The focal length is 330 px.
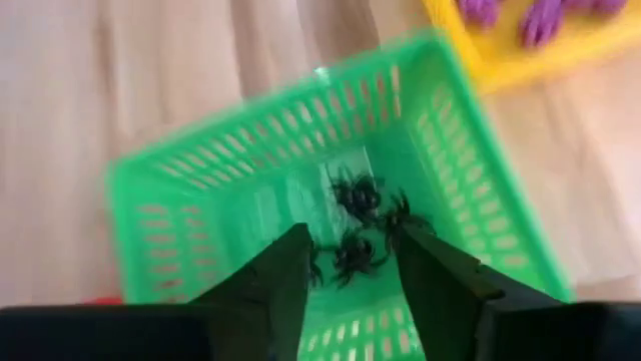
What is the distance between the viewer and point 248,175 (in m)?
0.18

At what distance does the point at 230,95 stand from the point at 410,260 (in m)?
0.16

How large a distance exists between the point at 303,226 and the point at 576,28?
17.9 cm

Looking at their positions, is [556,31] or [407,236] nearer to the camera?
[407,236]

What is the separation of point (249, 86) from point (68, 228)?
146 millimetres

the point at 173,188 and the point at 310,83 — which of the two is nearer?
the point at 310,83

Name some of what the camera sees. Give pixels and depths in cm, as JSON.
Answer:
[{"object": "green basket", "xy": [250, 171], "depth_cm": 17.6}]

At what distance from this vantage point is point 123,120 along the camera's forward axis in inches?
8.33

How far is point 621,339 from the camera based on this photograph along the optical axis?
34 millimetres

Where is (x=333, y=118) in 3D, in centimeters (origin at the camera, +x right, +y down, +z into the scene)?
(0.3, -2.9, 15.3)

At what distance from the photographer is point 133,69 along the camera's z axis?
218 mm

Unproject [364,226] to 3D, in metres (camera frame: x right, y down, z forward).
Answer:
(0.019, 0.024, 0.169)

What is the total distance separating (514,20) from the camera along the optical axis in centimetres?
17.1

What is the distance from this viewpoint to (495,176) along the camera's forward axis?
11.2 centimetres

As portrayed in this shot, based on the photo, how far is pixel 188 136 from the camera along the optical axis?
13.8cm

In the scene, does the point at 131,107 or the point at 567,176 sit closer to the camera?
the point at 567,176

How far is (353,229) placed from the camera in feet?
0.56

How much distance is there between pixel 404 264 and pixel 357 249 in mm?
72
